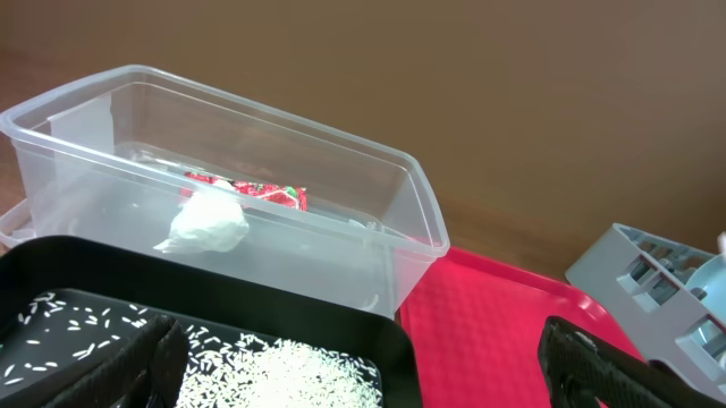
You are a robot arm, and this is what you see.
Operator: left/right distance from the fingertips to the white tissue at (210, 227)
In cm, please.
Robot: 10.7 cm left
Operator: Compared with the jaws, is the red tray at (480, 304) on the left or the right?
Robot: Right
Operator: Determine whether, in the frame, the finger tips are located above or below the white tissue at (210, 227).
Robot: Below
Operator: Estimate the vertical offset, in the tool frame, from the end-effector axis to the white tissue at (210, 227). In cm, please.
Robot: 5.5 cm down
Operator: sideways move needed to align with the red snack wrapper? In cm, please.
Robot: 9.7 cm left
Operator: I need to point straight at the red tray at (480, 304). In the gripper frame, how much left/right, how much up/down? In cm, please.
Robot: 13.0 cm right and 20.8 cm down
